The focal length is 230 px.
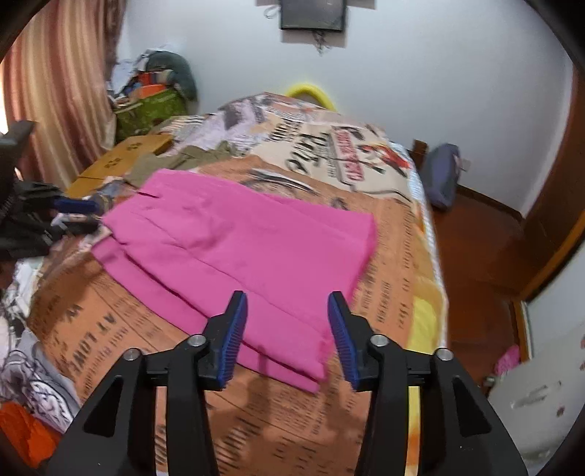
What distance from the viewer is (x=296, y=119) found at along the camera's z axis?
2.215ft

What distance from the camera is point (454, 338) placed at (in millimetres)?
717

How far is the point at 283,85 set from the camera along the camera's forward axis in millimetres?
1295

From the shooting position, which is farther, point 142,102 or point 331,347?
point 142,102

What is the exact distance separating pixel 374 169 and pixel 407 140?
47.47 inches

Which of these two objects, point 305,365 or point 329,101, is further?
point 329,101

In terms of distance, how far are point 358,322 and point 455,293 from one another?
44.75 inches

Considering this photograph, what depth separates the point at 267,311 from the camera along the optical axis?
215 millimetres

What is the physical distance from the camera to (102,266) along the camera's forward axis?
0.199 meters

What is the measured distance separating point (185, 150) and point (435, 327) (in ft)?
2.395

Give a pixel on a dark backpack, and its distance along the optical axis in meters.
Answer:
(444, 176), 1.142 meters

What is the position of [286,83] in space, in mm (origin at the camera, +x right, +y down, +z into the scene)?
(5, -1098, 1283)

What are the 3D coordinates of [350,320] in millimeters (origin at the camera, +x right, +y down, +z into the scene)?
(28, 33, 91)

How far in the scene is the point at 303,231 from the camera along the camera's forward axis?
30.4 cm

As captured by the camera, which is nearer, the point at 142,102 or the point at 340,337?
the point at 340,337

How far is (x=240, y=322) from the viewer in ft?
0.318

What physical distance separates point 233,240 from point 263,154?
0.857 ft

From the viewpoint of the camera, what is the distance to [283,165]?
1.486ft

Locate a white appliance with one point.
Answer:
[541,395]
